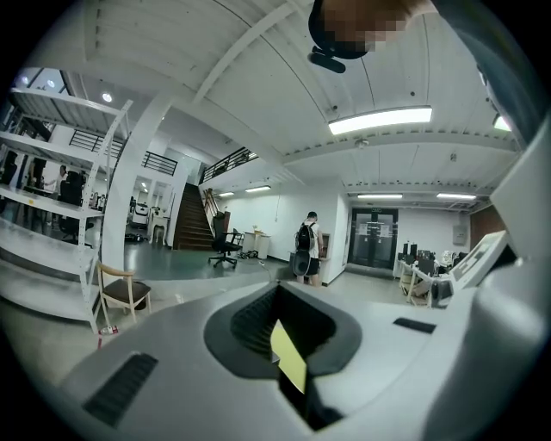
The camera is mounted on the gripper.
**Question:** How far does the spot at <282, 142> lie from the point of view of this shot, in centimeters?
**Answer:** That's 215.1 cm.

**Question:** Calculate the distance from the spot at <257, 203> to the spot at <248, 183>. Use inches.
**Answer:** 30.5 in

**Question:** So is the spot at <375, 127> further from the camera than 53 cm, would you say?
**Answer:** Yes.

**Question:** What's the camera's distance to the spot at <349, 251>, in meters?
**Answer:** Depth: 4.579 m.

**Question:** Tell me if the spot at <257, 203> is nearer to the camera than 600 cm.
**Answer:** Yes.

